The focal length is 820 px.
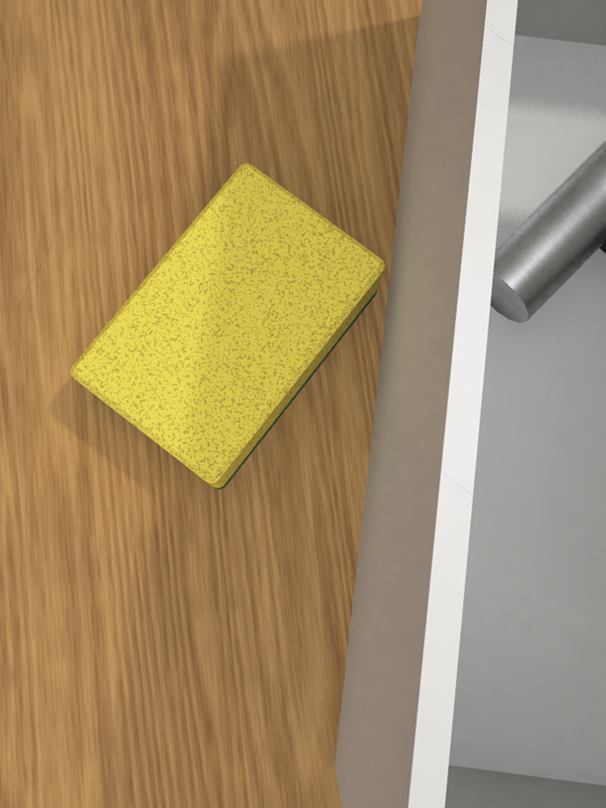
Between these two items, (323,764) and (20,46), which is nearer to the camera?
(323,764)

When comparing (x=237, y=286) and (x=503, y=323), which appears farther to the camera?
(x=503, y=323)

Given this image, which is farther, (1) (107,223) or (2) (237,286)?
(1) (107,223)

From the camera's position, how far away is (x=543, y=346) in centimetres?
31.9

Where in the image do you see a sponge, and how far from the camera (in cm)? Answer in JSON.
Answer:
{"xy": [230, 324], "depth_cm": 29.0}

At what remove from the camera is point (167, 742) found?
0.970ft

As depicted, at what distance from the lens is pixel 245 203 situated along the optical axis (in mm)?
298

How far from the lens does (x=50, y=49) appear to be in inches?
13.49

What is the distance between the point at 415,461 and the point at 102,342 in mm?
149

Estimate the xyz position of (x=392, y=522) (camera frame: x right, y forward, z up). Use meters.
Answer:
(0.023, 0.208, -0.030)

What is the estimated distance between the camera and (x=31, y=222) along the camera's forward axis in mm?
329

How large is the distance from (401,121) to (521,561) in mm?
182

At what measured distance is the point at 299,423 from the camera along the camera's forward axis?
1.037 ft

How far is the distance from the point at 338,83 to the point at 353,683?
236 millimetres

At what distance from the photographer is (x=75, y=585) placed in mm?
305

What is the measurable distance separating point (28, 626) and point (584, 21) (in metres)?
0.32

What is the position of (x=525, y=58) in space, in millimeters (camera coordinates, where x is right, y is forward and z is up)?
(92, 340, 143)

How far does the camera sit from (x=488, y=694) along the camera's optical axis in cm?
29.6
